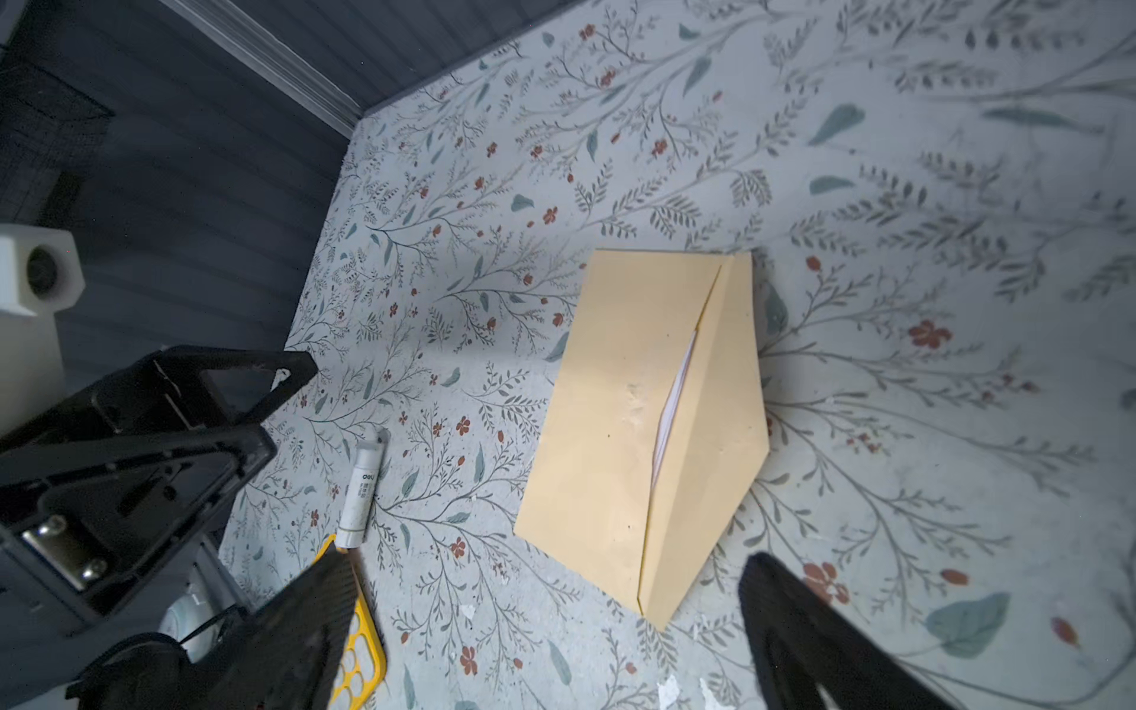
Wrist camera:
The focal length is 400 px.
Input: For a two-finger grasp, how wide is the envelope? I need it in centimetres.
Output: 15.4 centimetres wide.
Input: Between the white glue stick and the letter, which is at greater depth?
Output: The white glue stick is farther.
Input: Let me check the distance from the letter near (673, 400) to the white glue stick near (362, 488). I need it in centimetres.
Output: They're about 32.1 centimetres apart.
